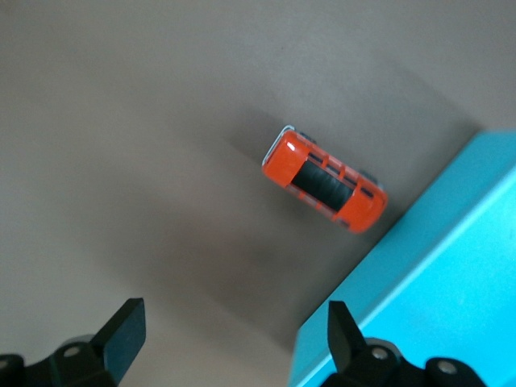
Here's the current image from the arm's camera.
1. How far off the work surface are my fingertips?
Around 7.3 inches
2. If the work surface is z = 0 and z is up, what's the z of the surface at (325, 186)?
Around 2.3 inches
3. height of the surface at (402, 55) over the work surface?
Around 0.0 inches
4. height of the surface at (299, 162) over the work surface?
Around 2.3 inches
